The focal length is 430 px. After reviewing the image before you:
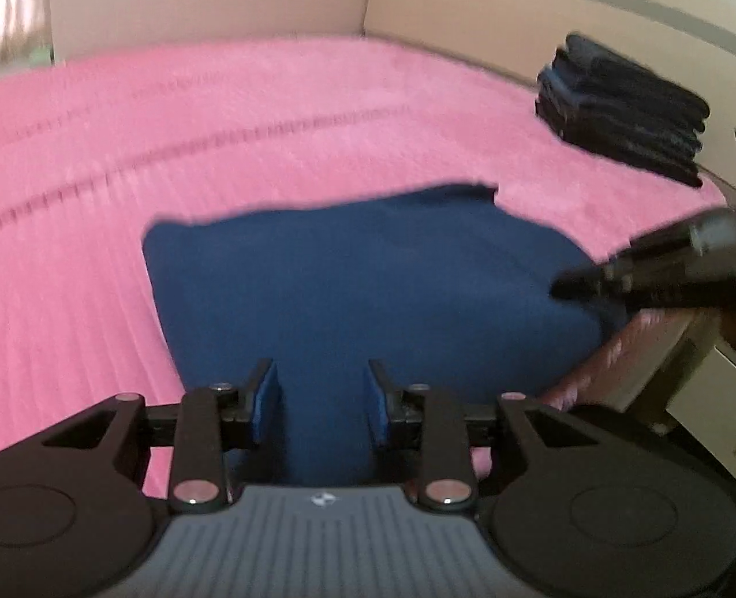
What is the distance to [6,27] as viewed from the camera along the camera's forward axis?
107.3cm

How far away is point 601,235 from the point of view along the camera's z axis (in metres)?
0.452

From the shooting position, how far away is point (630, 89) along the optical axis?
647 mm

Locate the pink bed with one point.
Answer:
[43, 272]

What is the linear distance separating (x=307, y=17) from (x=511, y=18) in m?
0.816

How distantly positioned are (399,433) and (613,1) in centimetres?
137.5

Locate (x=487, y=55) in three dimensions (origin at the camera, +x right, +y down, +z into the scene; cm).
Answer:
(43.2, -82.7, 126.5)

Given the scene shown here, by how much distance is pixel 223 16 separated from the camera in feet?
4.113

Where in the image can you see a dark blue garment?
(360,289)

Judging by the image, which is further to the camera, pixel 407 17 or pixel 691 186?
pixel 407 17

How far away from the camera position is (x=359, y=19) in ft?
5.152

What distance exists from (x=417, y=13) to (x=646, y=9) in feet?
2.945

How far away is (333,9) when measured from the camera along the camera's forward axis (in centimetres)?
148.3

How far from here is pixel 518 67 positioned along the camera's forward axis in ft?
3.924

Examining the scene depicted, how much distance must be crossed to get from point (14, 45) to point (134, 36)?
79.8 cm

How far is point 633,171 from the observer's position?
2.254 ft

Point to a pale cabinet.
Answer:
(724,416)

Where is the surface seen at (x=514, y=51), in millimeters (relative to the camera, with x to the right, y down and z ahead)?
(505, -804, 1184)

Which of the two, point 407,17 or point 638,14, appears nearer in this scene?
point 638,14
